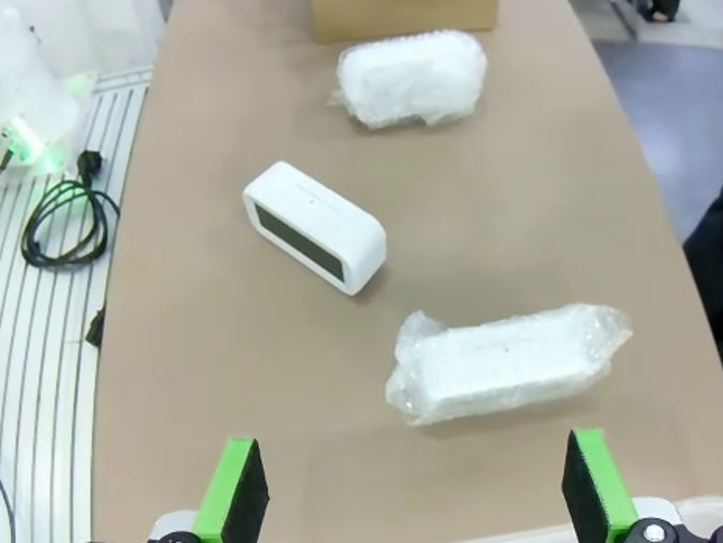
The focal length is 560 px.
The surface at <228, 159> is less than 0.3 m from camera, true? (yes/no)
no
Of the surface at <666, 102> and the surface at <172, 177>, which is a longer way from the camera? Answer in a sentence.
The more distant is the surface at <666, 102>.
How far is the surface at <574, 75> from me, looking through this camera? Tell me briefly.
Depth: 0.665 m.
So how much further back is the surface at <611, 69> than the surface at <401, 417>, then? Tell me briefly.
Roughly 1.473 m farther from the camera.
Estimate the camera's range to the surface at <706, 19>. Answer in a sentence.
I'd estimate 2.151 m.
I need the actual distance from the surface at <666, 102> to the surface at <611, 69>, not the on-screen one. Tell me briefly.
~0.246 m
Estimate the real-world distance between the surface at <172, 177> and the surface at <574, 75>. Tell me briefly.
About 0.509 m apart.
